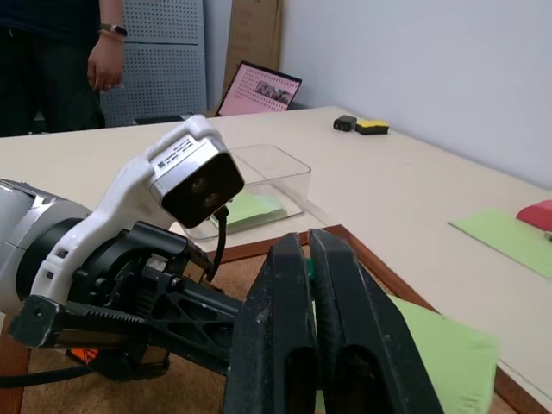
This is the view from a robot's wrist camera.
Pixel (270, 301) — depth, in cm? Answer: 6.6 cm
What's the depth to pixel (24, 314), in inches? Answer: 4.1 in
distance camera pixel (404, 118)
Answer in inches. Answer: 29.4 in
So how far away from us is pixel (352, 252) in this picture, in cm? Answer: 8.0 cm
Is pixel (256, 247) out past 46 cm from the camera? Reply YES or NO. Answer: NO
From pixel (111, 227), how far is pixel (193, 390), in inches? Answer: 4.3 in
